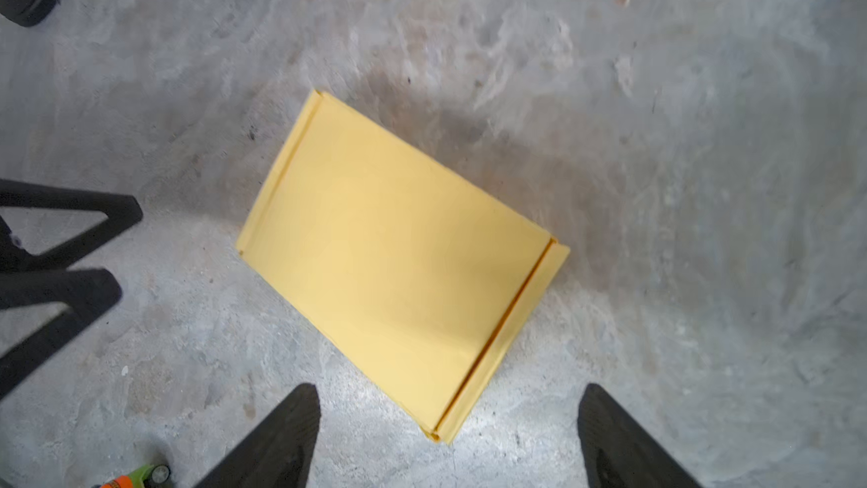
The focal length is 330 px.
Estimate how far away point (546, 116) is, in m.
0.192
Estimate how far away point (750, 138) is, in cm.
16.1
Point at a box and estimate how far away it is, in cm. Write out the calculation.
Position in the image: (395, 263)
Endpoints: (259, 191), (509, 348)
Apparent size = sqrt((509 - 259)**2 + (348 - 191)**2) = 295 px
True size ~ 15.9 cm
Distance from the camera = focal length * true size / apparent size = 330 * 15.9 / 295 = 17.8 cm
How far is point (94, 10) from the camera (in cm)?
34.2
